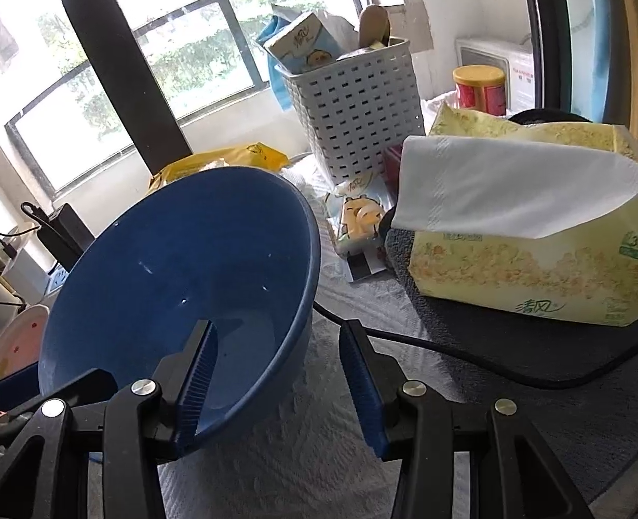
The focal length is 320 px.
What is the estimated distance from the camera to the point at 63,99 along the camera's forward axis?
1200 mm

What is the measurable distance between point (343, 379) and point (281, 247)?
0.260 ft

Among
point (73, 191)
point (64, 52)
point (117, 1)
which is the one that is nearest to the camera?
point (117, 1)

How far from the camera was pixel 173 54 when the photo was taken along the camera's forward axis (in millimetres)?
1343

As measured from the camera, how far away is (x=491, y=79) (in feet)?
0.783

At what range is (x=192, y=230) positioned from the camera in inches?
7.67

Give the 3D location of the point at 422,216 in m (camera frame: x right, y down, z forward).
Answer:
(0.038, -0.015, 0.113)

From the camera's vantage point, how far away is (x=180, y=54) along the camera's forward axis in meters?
1.360

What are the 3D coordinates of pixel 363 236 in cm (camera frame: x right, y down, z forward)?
(2.9, -1.5, 20.9)

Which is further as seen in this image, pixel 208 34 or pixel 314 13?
pixel 208 34

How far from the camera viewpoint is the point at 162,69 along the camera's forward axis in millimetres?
1373

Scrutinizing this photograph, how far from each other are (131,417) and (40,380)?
0.106 metres

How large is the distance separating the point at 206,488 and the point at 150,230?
16.5cm

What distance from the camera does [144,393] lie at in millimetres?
69

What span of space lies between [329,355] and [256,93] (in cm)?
174.3

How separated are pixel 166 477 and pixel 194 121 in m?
1.750

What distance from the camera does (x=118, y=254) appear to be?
0.597 feet

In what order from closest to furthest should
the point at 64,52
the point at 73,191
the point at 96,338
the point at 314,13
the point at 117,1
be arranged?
1. the point at 96,338
2. the point at 314,13
3. the point at 117,1
4. the point at 64,52
5. the point at 73,191

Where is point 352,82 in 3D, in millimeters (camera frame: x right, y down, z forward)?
(27, -127, 206)

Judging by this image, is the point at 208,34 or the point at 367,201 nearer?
the point at 367,201

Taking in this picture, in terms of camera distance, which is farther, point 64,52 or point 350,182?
point 64,52

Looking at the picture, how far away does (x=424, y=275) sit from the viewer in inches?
5.06

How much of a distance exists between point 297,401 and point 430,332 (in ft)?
0.261
